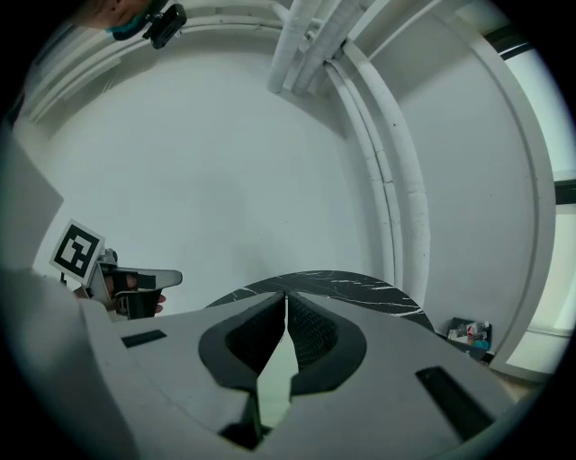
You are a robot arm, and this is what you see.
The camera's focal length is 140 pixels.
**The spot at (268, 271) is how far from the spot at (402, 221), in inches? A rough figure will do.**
28 inches.

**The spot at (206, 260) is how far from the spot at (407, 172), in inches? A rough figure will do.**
40 inches.

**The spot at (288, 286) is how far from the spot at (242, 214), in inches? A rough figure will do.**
17 inches.

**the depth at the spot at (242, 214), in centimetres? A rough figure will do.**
68 centimetres.

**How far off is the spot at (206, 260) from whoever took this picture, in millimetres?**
619 millimetres.

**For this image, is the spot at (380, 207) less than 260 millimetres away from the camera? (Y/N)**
N.

